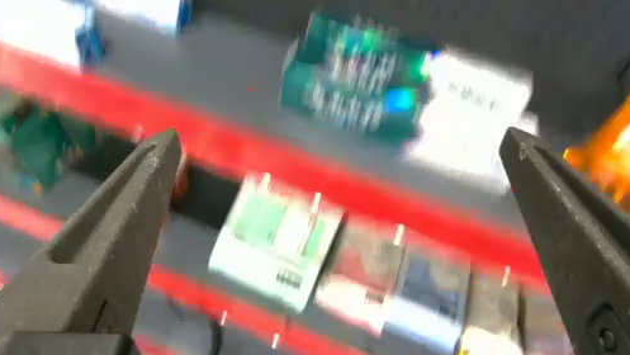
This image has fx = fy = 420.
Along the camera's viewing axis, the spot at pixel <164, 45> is 0.406m out.
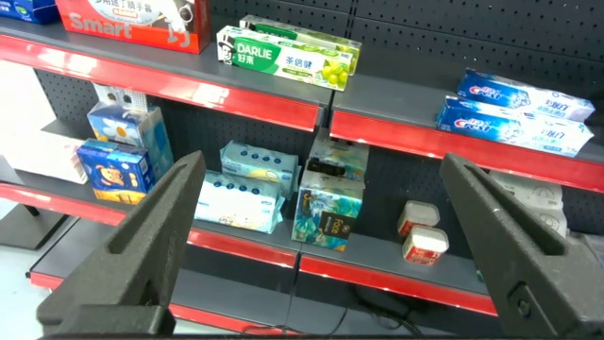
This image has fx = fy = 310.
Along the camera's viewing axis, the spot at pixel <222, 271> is 1.052m out.
